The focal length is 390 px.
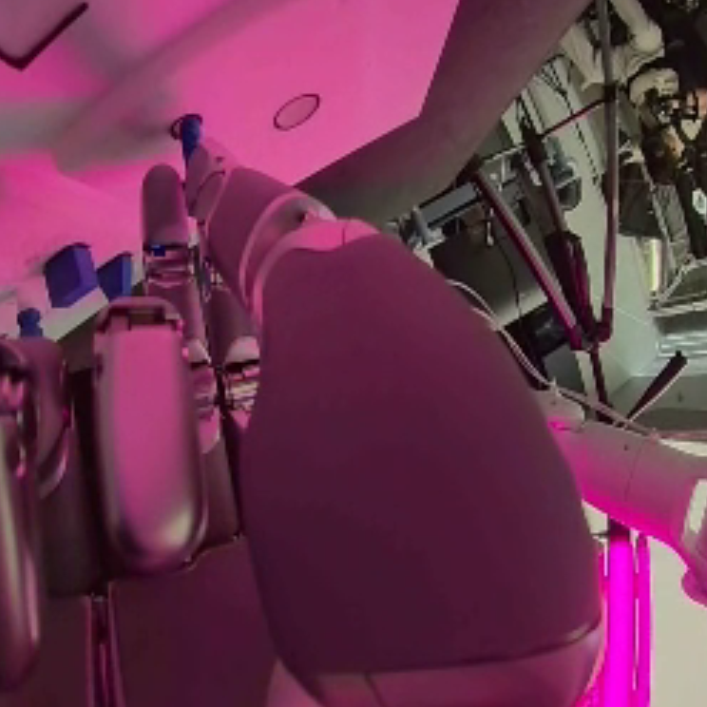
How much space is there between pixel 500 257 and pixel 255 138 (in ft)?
4.81

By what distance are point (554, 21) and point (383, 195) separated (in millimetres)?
264

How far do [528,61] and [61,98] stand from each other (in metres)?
0.31

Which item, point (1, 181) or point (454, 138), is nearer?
point (1, 181)

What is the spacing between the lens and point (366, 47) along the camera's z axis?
13.8 centimetres

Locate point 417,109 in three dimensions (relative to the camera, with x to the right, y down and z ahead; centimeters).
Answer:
(4.7, -13.1, 23.9)

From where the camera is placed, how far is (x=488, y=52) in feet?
0.69

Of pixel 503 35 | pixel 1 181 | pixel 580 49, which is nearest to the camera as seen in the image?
pixel 1 181

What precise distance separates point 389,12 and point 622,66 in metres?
2.66

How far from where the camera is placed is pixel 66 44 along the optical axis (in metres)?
0.06

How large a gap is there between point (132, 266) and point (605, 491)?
0.54 m

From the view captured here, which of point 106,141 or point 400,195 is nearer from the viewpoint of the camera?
point 106,141

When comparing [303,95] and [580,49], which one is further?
[580,49]

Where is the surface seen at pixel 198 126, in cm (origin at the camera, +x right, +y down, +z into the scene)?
(-5.3, -6.2, 11.5)

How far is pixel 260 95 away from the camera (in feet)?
0.42

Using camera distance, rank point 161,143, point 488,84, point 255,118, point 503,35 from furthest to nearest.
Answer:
point 488,84, point 503,35, point 255,118, point 161,143

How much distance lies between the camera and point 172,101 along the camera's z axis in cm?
10.1

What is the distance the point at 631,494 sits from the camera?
0.40m

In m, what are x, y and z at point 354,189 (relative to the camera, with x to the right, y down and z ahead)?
(0.003, -0.124, 0.350)

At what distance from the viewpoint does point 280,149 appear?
0.18 meters

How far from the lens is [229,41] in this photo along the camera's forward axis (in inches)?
3.64

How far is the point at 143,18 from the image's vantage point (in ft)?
0.23

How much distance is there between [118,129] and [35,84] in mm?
34
